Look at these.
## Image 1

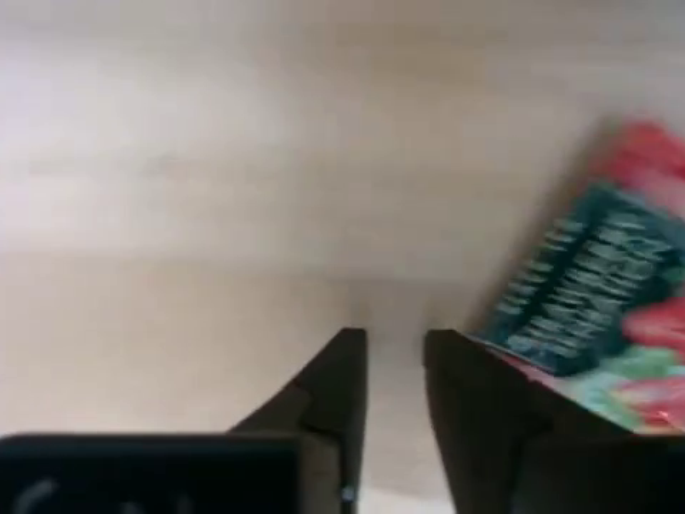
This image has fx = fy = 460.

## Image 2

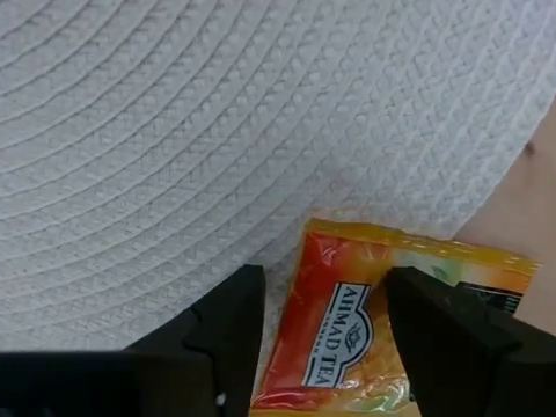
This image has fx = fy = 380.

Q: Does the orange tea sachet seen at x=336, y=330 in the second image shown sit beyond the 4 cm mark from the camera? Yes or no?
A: yes
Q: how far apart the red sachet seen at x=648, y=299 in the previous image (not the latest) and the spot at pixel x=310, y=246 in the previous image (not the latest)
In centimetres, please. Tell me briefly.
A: Approximately 7.2 cm.
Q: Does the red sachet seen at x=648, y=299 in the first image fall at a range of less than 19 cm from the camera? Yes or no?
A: yes
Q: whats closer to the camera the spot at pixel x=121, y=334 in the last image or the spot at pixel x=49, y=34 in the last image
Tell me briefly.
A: It's the spot at pixel x=49, y=34 in the last image.
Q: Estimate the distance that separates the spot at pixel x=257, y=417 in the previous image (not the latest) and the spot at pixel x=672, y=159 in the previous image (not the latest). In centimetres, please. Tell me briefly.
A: That's roughly 8.6 cm.
